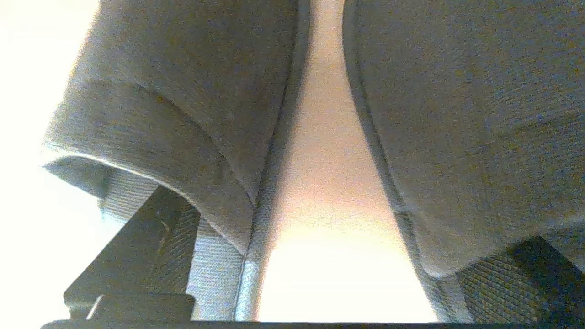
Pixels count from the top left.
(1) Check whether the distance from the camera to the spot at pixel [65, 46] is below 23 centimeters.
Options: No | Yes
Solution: Yes
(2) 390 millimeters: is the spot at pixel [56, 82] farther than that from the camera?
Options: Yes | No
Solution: No
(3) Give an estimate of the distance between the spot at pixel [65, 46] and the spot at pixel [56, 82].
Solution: 2.0 centimeters
